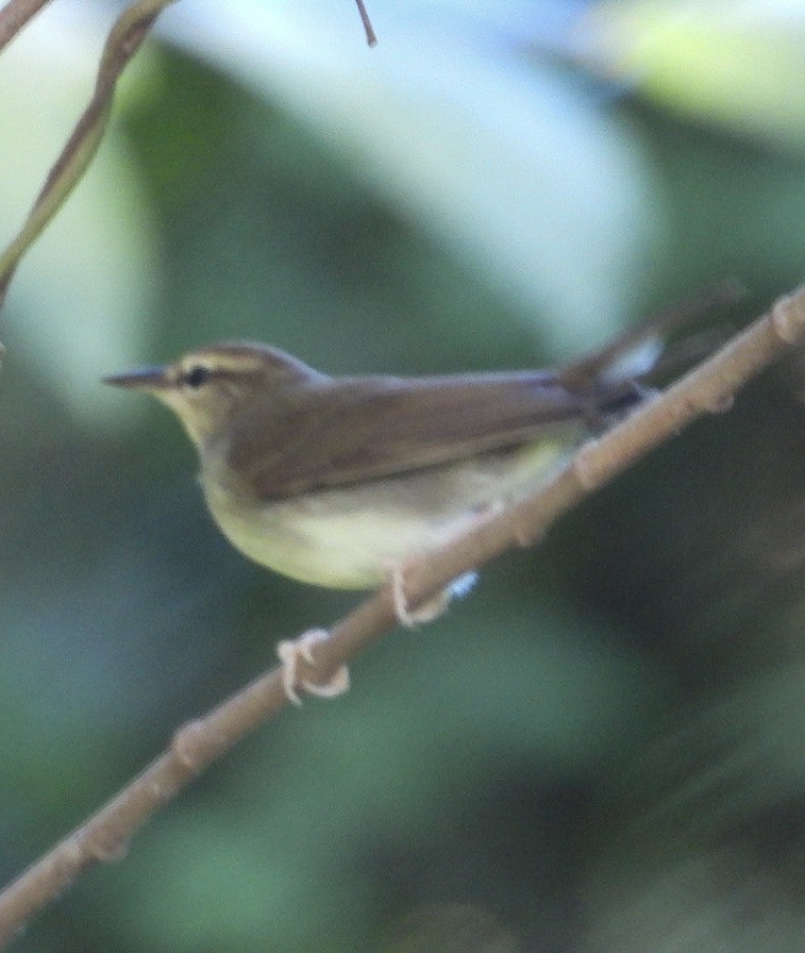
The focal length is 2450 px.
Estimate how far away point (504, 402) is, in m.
0.44
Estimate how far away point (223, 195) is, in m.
0.48
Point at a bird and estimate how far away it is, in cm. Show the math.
Location: (368, 456)
Edges: (104, 380), (644, 393)
Span in pixels = sqrt((644 - 104)^2 + (393 - 380)^2) = 540 px
True span ≈ 10.5 cm
Distance = focal length * true span / span in pixels = 2450 * 10.5 / 540 = 47.6 cm
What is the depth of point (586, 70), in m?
0.41
